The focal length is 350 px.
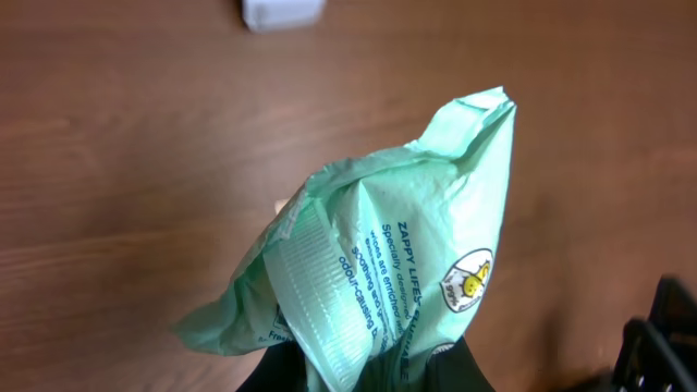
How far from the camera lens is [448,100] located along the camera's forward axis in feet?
1.647

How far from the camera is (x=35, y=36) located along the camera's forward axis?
339mm

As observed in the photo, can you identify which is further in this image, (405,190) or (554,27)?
(554,27)

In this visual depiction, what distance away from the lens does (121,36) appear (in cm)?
36.4

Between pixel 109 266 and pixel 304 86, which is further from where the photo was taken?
pixel 304 86

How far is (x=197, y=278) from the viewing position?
1.285 ft

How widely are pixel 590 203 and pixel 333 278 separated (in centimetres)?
68.2

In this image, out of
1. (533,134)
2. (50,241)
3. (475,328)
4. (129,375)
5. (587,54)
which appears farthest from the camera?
(587,54)

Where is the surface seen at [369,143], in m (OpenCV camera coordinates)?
(0.026, -0.070, 0.462)

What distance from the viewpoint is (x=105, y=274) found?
1.184ft

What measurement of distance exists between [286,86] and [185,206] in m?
0.181

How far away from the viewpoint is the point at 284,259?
7.3 cm

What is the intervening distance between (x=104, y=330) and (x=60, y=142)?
7.69 inches

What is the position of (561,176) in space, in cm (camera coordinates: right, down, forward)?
(35.1, -3.3, 58.2)

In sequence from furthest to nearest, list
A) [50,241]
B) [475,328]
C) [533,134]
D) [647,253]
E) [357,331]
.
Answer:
[647,253]
[533,134]
[475,328]
[50,241]
[357,331]

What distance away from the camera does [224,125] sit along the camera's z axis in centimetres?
40.0

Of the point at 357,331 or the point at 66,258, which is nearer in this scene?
the point at 357,331

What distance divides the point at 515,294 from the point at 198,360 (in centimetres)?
45.9

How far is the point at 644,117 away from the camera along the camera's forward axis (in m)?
0.655

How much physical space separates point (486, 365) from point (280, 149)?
0.440 meters

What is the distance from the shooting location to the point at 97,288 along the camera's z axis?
0.359 metres

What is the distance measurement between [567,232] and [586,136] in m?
0.169

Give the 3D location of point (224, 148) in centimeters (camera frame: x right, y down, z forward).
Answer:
(-14.1, -5.5, 40.0)
